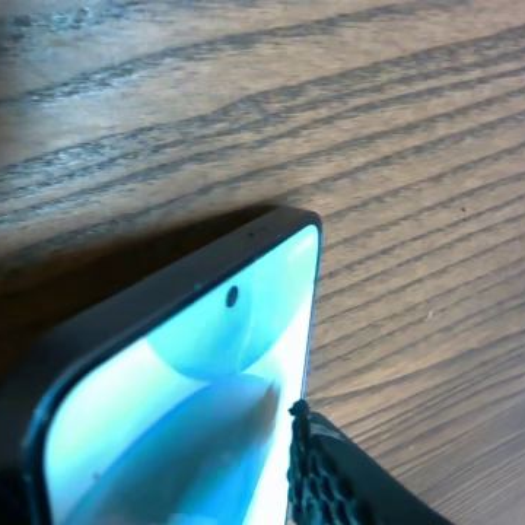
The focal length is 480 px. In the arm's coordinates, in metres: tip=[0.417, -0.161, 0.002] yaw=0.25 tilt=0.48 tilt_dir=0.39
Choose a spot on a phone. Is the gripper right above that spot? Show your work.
Phone: at (140, 420)
Going straight down, the gripper lands at: (190, 430)
Gap right in the image ≈ -0.016 m
Gap up in the image ≈ 0.022 m
Image right, in the arm's axes = (cos(yaw), sin(yaw)) = (cos(0.25), sin(0.25)) = (0.969, 0.247)
Image up, in the arm's axes = (-sin(yaw), cos(yaw)) = (-0.247, 0.969)
Move = gap right × image right + gap up × image up = -0.016 × (0.969, 0.247) + 0.022 × (-0.247, 0.969) = (-0.021, 0.017) m
Target = tip + move = (0.417, -0.161) + (-0.021, 0.017) = (0.396, -0.144) m
Length of the move = √((-0.021)² + 0.017²) = 0.027 m
Lined up (within 0.02 m)? 0.027 ≥ 0.02, so no
